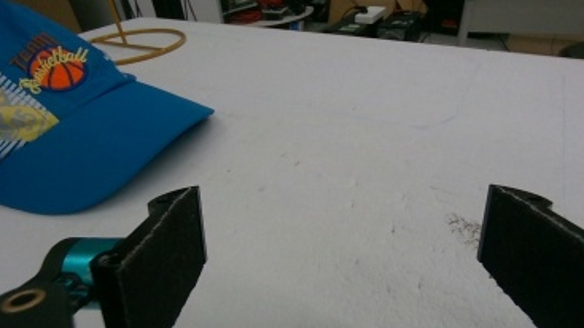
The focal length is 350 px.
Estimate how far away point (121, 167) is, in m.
0.199
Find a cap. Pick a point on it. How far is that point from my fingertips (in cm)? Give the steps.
Where the fingertips would meet: at (332, 210), depth ≈ 11.2 cm
Cap: at (72, 124), depth ≈ 21.5 cm
Forward = object depth − fingertip depth = 21.5 − 11.2 = 10.3 cm
Right of the fingertips ≈ -15.5 cm
Down from the fingertips ≈ -4.8 cm
Total distance = √(forward² + right² + down²) = √(10.3² + (-15.5)² + (-4.8)²) = 19.2 cm
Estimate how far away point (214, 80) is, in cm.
35.3
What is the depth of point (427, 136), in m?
0.241
